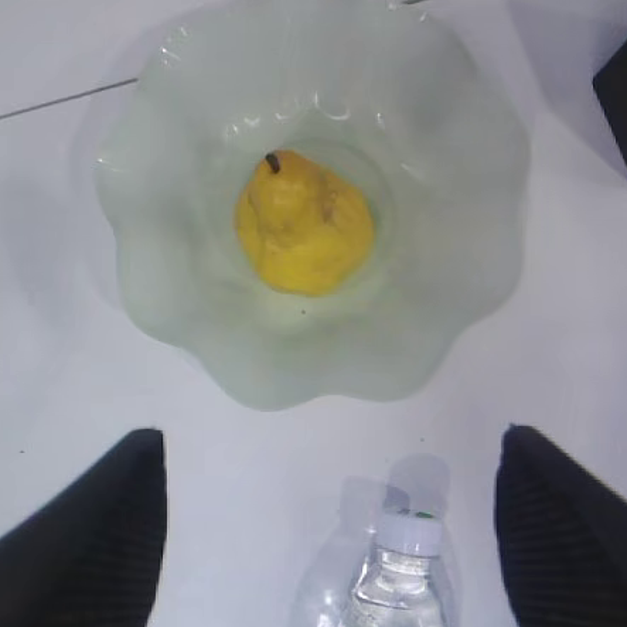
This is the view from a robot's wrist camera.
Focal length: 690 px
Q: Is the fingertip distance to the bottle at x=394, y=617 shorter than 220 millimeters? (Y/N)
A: N
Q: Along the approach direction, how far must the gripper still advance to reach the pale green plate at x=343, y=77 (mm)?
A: 306 millimeters
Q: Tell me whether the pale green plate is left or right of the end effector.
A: Right
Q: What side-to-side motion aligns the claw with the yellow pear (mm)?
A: 10 millimeters to the left
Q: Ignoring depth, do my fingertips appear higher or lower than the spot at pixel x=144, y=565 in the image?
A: Higher
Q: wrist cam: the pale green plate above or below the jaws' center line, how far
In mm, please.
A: 46 millimeters up
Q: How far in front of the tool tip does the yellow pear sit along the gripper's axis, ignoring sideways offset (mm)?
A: 215 millimeters
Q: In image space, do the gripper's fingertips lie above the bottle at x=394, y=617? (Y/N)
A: Y
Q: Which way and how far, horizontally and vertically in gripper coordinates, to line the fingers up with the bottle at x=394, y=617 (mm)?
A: 37 millimeters to the right and 217 millimeters down
